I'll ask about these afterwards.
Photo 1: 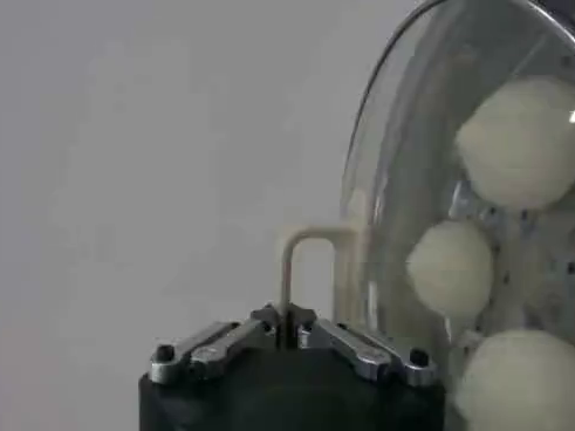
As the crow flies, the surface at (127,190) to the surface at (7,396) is 33.5 cm.
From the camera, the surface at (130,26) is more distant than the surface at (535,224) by 26.1 cm.
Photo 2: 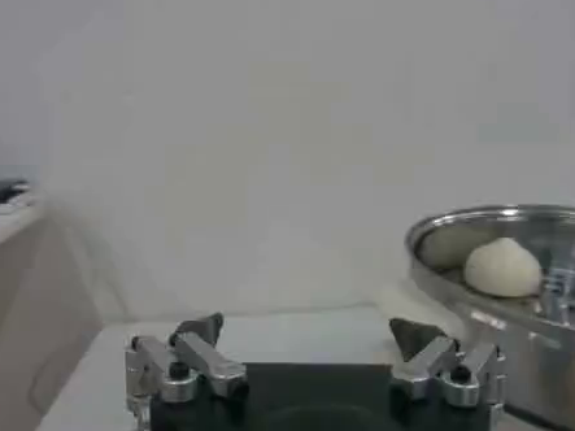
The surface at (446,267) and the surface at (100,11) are 56.5 cm apart.
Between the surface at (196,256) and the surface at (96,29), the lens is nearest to the surface at (96,29).
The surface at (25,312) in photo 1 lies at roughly 51.4 cm from the camera.
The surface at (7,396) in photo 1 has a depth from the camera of 51.3 cm.
